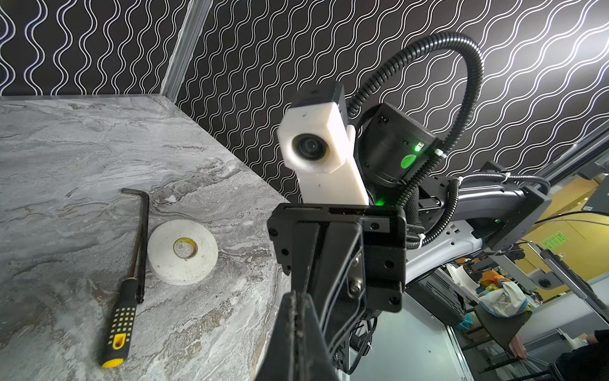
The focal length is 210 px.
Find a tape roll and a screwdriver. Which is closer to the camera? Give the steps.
Tape roll: pixel (182, 251), depth ~ 38.3 cm
Screwdriver: pixel (120, 326), depth ~ 25.5 cm
Depths: 25.5 < 38.3
Closer to the camera: screwdriver
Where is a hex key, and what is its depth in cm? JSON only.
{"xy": [143, 231], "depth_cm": 36.5}
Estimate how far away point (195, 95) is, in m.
0.74
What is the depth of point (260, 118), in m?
0.70
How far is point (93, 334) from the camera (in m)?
0.26
